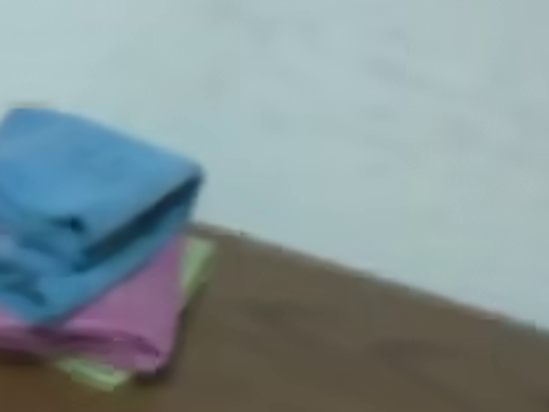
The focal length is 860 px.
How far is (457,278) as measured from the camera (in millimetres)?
671

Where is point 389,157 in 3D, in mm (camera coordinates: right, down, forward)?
(85, -36, 652)

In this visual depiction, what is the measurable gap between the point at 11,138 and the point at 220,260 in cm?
17.9

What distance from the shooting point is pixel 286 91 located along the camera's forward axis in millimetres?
648

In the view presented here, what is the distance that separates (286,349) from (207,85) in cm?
23.0

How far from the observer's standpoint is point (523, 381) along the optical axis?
57.3 cm

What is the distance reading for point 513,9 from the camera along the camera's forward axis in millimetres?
610

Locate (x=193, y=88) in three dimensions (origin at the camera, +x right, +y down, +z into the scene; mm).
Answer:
(-62, -89, 657)

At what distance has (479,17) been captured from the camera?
2.018 feet

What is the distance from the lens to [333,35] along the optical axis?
24.89 inches

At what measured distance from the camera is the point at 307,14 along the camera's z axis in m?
0.630

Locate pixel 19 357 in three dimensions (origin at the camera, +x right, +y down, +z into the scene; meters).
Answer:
(-0.134, 0.080, 0.443)

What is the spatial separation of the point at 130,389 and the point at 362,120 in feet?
0.963

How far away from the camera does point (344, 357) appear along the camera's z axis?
53.6 cm

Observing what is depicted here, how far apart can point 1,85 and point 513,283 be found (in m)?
0.428

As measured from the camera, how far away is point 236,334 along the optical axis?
1.718ft
